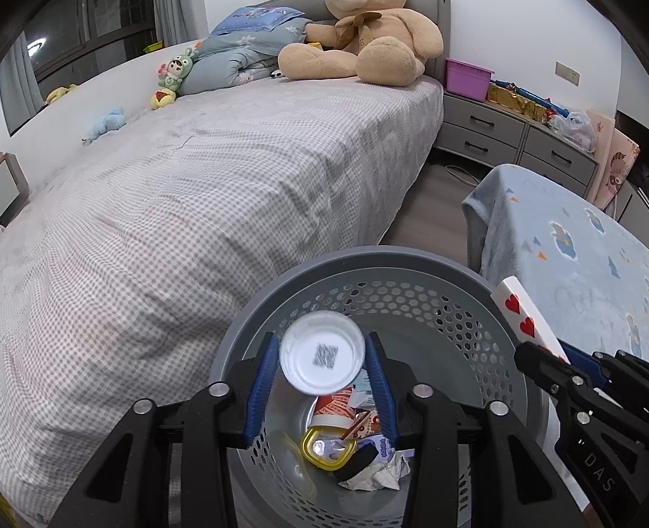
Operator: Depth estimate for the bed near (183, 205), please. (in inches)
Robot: Approx. 9.4 inches
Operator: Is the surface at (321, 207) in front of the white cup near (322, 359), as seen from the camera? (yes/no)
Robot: No
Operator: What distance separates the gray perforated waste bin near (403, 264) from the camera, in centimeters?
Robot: Approx. 23.4 centimeters
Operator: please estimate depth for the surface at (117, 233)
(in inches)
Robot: Approx. 8.4 inches
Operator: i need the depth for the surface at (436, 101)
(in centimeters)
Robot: Approx. 89.9 centimeters
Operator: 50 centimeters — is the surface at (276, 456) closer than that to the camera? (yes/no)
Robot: Yes
